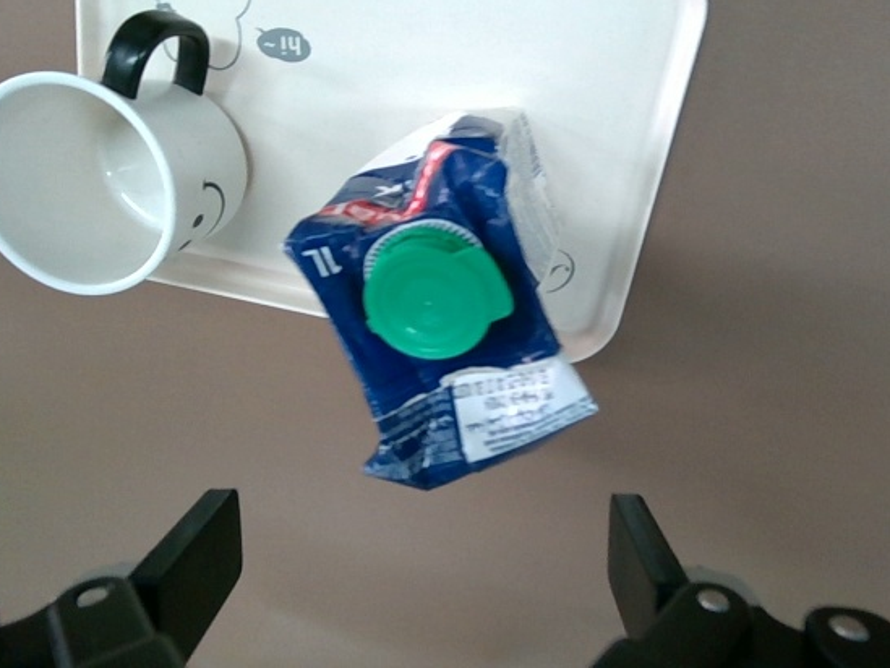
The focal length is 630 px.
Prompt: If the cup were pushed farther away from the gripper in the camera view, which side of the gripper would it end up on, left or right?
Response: left

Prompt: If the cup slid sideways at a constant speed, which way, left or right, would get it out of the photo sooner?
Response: left

